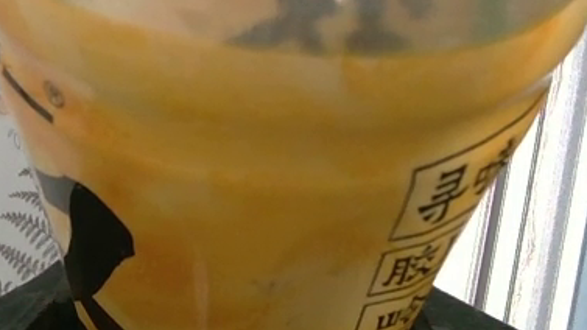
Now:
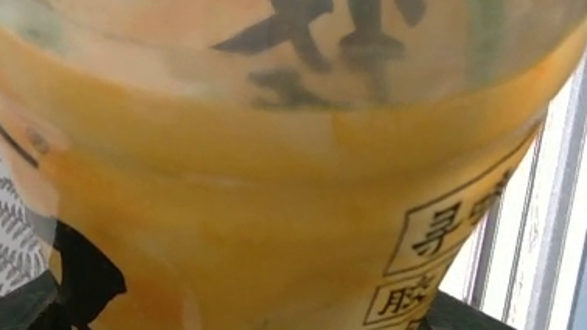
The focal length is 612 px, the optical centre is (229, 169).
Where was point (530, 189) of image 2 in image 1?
[527, 203]
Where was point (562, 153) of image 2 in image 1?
[557, 170]
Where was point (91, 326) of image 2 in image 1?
on the gripper
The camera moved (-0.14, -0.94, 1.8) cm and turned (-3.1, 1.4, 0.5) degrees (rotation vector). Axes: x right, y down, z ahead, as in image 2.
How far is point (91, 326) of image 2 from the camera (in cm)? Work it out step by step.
In image 1: it moves with the camera, so can't triangulate
Depth: about 8.2 cm
